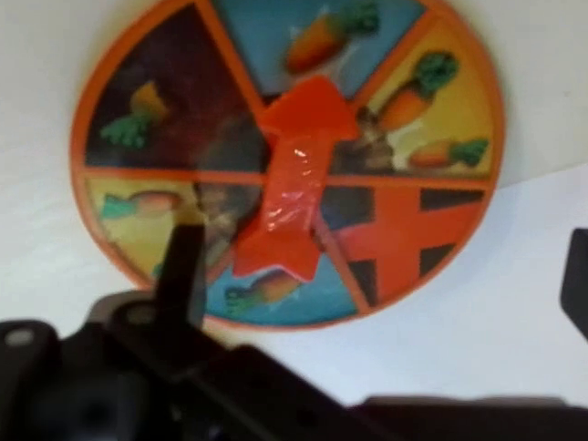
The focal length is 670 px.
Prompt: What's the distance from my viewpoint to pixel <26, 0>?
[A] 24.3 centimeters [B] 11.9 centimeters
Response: [B] 11.9 centimeters

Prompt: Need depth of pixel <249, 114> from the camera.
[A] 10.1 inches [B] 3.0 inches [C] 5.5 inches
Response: [C] 5.5 inches

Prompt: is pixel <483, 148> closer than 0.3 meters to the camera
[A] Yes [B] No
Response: [A] Yes

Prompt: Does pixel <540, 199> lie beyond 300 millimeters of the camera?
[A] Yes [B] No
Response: [B] No

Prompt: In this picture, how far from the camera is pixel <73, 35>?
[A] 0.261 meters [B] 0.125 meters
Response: [B] 0.125 meters

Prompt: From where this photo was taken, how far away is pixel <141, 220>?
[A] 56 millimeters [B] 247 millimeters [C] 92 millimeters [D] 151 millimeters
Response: [D] 151 millimeters

